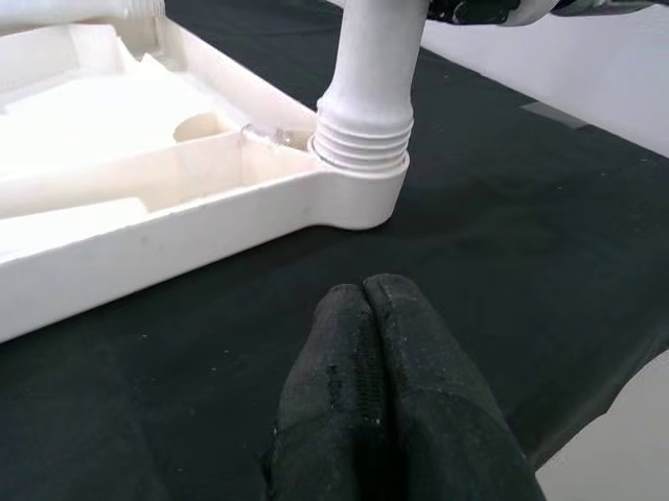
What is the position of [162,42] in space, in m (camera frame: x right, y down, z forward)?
(-0.149, -0.179, 0.347)

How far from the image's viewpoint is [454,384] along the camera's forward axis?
0.198 ft

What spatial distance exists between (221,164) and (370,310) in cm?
15.0

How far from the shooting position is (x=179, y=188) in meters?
0.197

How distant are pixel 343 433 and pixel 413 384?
0.041 feet

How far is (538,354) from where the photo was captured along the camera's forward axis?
181 mm

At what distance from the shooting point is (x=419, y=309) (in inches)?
3.02

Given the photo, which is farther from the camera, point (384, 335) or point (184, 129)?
point (184, 129)

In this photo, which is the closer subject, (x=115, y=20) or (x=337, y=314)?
(x=337, y=314)

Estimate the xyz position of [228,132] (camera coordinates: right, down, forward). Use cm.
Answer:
(-5.6, -6.2, 21.0)

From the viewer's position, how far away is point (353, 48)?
16.9 cm

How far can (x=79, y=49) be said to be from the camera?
1.001 ft

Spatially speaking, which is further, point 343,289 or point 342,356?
point 343,289

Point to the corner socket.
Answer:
(361,193)

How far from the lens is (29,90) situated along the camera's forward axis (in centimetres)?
28.0

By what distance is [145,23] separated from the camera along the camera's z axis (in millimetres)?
332

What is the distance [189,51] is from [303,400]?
0.340m

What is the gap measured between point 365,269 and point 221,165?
86 millimetres
